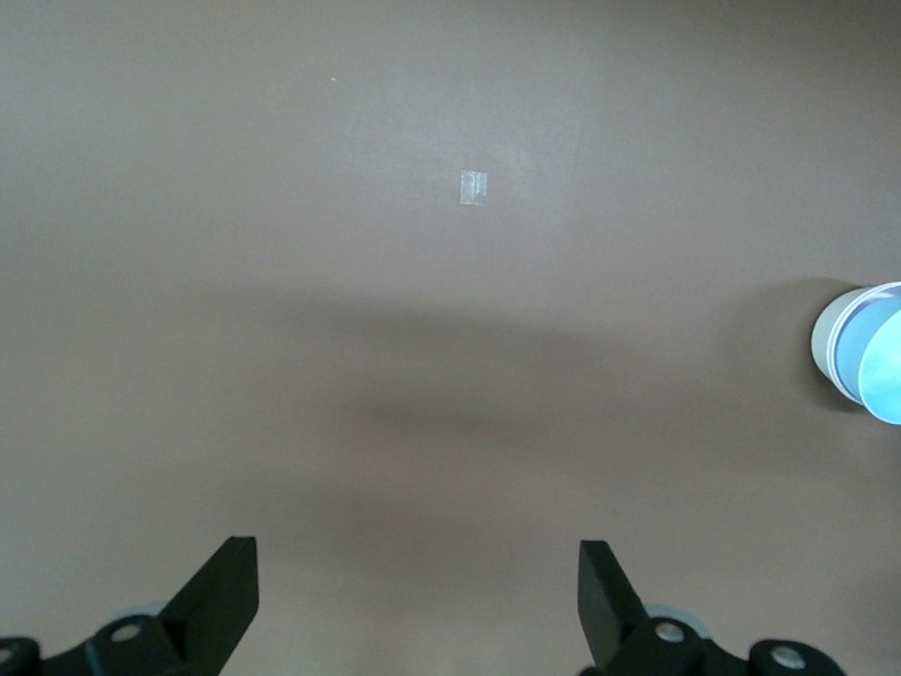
How much left-right adjustment before the fingers are lined up with the small pale scrap seen at (473, 182)? [cm] Tell me briefly.
=> 2.7 cm right.
What depth would a depth sensor at the camera report for the small pale scrap seen at (473, 182)? [cm] Tell me briefly.
=> Its depth is about 50.8 cm.
